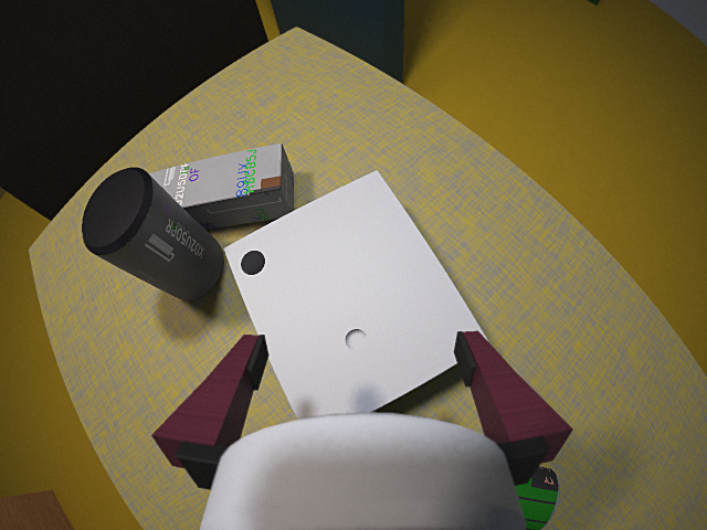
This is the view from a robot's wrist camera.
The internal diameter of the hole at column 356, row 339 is 0.6 inches.
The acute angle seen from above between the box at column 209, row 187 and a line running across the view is 5°.
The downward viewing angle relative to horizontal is 70°.
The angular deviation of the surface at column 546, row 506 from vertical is 83°.
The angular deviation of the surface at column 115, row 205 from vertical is 90°.
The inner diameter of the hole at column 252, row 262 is 0.7 inches.
